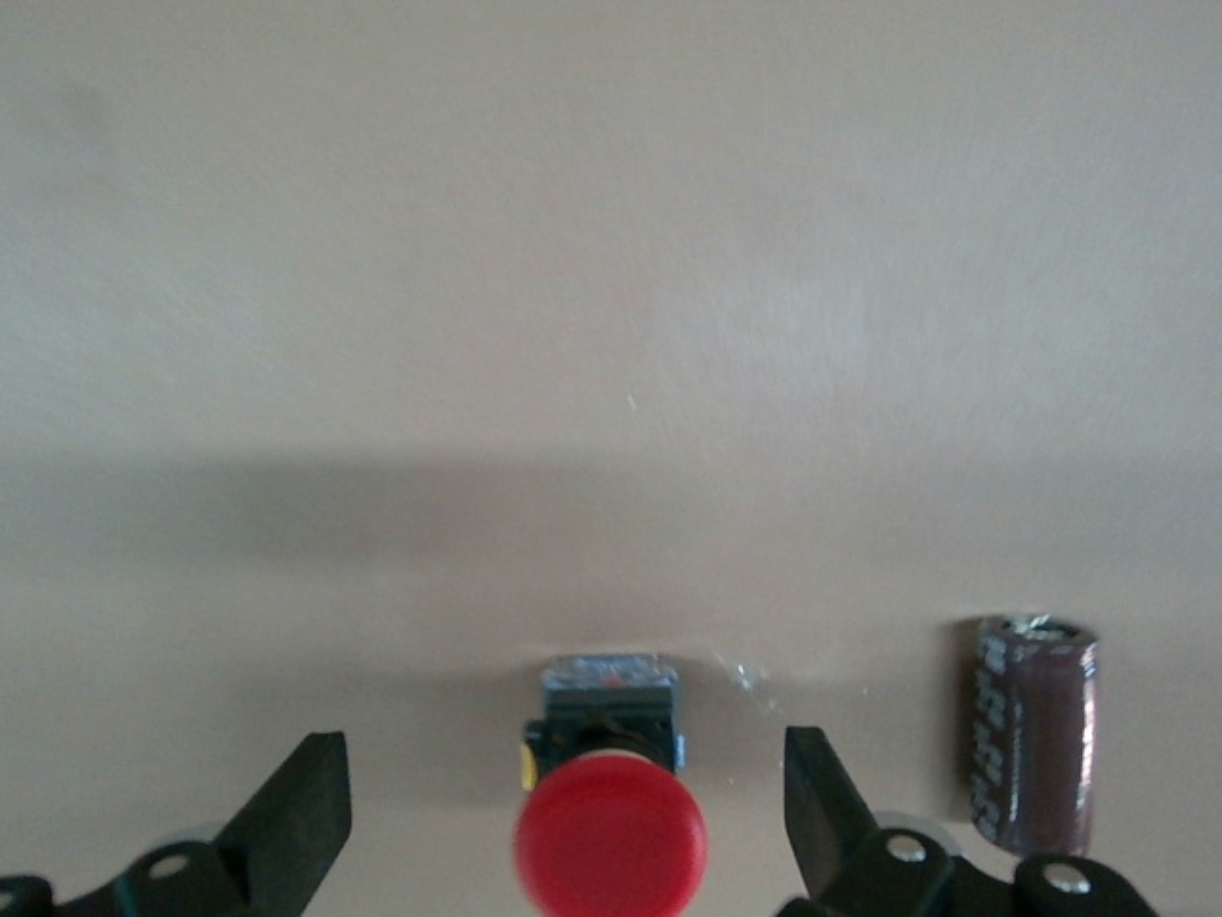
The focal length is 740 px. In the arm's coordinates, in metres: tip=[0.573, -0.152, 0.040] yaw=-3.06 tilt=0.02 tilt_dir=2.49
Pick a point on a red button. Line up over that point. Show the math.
Red button: at (608, 845)
Where the gripper would land: (570, 746)
Gap right in the image ~ 0.009 m
Gap up in the image ~ -0.005 m
Image right, in the arm's axes = (cos(yaw), sin(yaw)) = (cos(-3.06), sin(-3.06)) = (-0.997, -0.082)
Image up, in the arm's axes = (-sin(yaw), cos(yaw)) = (0.082, -0.997)
Move = gap right * image right + gap up * image up = 0.009 * (-0.997, -0.082) + (-0.005) * (0.082, -0.997) = (-0.009, 0.004) m
New position = tip + move = (0.573, -0.152) + (-0.009, 0.004) = (0.564, -0.148) m
Length of the move = sqrt((-0.009)**2 + 0.004**2) = 0.010 m
Lined up before moving (within 0.02 m)? 0.010 < 0.02, so yes
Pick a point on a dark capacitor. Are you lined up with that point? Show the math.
Dark capacitor: at (1033, 715)
Where the gripper would land: (570, 746)
Gap right in the image ~ 0.121 m
Gap up in the image ~ -0.009 m (measured parallel to the ground, though from here the point appears above the landing spot)
Image right, in the arm's axes = (cos(yaw), sin(yaw)) = (cos(-3.06), sin(-3.06)) = (-0.997, -0.082)
Image up, in the arm's axes = (-sin(yaw), cos(yaw)) = (0.082, -0.997)
Move = gap right * image right + gap up * image up = 0.121 * (-0.997, -0.082) + (-0.009) * (0.082, -0.997) = (-0.121, -0.001) m
New position = tip + move = (0.573, -0.152) + (-0.121, -0.001) = (0.452, -0.153) m
Length of the move = sqrt((-0.121)**2 + (-0.001)**2) = 0.121 m
Lined up (within 0.02 m)? 0.121 >= 0.02, so no
